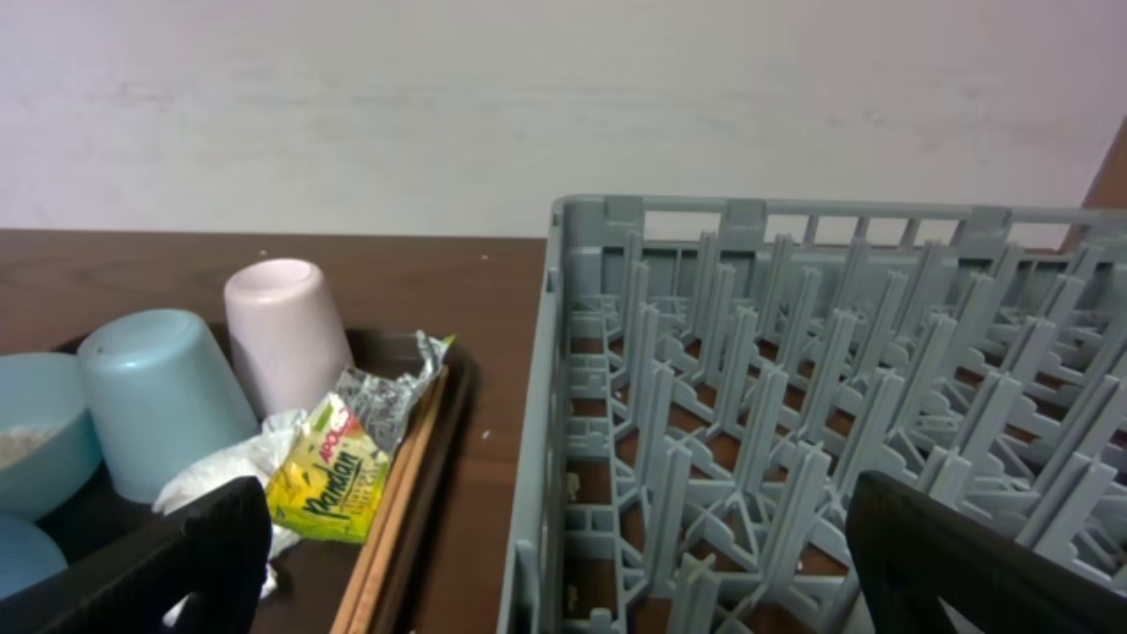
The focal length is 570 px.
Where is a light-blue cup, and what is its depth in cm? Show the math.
Location: (169, 407)
Opposite edges: (116, 321), (191, 463)
Size in the image = sqrt((191 - 116)^2 + (463 - 321)^2) = 161 px
Physical size ≈ 8.3 cm
Distance from the camera = focal length * physical size / size in the image = 570 * 8.3 / 161 = 29.4 cm
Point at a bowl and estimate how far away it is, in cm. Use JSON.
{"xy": [48, 474], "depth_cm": 27.6}
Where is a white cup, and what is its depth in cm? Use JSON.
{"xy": [291, 353], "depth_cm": 33.6}
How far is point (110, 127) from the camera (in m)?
0.564
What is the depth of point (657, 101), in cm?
54.5
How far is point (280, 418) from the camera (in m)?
0.318
